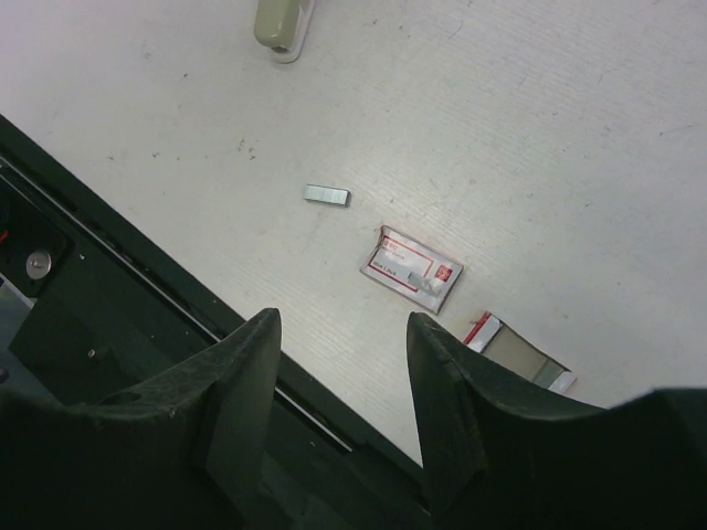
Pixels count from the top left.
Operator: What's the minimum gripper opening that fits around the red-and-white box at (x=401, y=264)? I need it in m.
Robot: Somewhere near 0.039 metres.
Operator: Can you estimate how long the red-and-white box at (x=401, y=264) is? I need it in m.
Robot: My estimate is 0.062 metres.
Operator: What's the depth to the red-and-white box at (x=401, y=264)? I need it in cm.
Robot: Approximately 32.1 centimetres.
